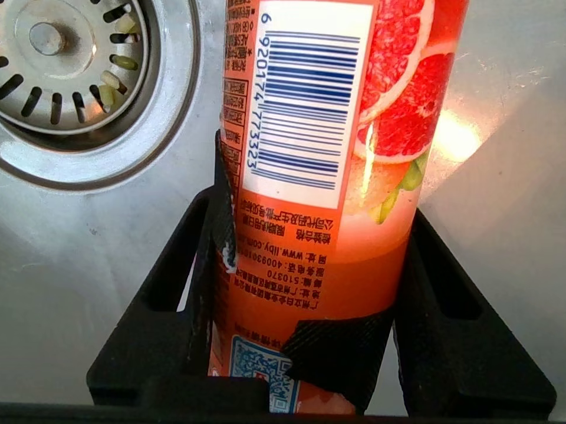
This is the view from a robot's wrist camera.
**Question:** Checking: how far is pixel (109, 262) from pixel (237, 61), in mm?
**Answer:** ~123 mm.

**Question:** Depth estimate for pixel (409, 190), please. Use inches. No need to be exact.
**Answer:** ~3 in.

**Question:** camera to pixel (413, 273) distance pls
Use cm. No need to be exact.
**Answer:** ~8 cm.

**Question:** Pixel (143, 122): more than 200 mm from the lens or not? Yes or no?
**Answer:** No.

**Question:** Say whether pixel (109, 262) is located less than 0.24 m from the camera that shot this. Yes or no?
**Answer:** Yes.

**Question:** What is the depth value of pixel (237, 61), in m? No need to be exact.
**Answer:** ~0.07 m.

